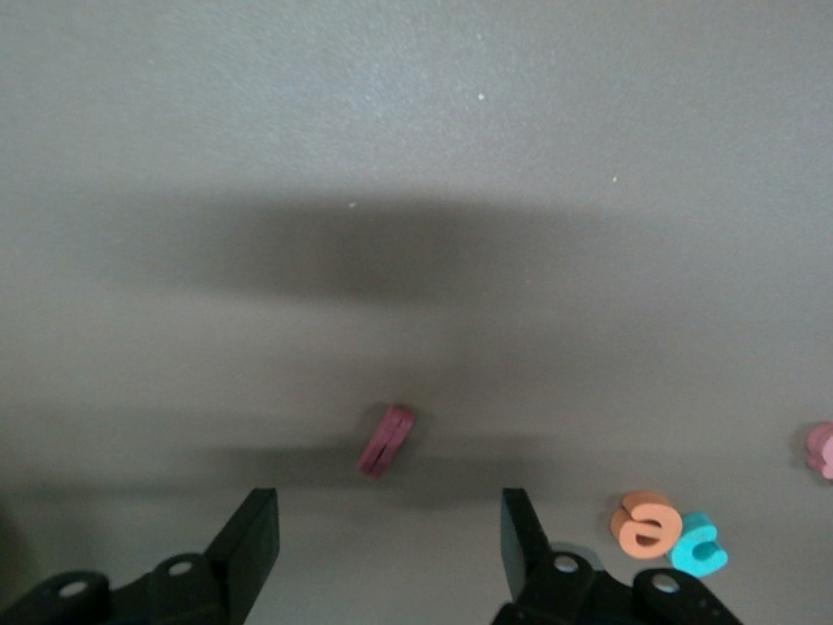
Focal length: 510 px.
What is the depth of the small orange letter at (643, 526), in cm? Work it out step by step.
Real span ≈ 2.5 cm
Endpoints: (622, 548), (668, 502)
Span in the image = √((668 - 622)² + (548 - 502)²) = 65 px
Distance = focal length · real span / span in the image = 510 · 2.5 / 65 = 19.6 cm
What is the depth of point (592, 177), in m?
0.159
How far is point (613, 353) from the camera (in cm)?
17.7
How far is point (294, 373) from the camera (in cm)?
17.1
